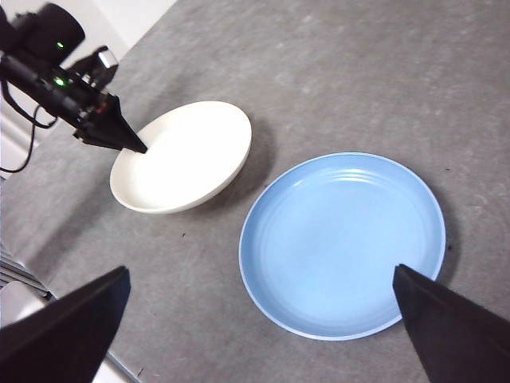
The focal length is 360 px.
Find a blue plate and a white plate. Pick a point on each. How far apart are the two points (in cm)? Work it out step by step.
Blue plate: pixel (328, 231), depth ~ 37.4 cm
White plate: pixel (199, 141), depth ~ 51.2 cm
Gap across the image ~ 19.4 cm
Depth gap = 51.2 - 37.4 = 13.8 cm
Total distance = sqrt(gap across the image**2 + depth gap**2) = sqrt(19.4**2 + 13.8**2) = 23.8 cm
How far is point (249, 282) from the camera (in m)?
0.36
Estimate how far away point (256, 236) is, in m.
0.39
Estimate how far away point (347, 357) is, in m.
0.31
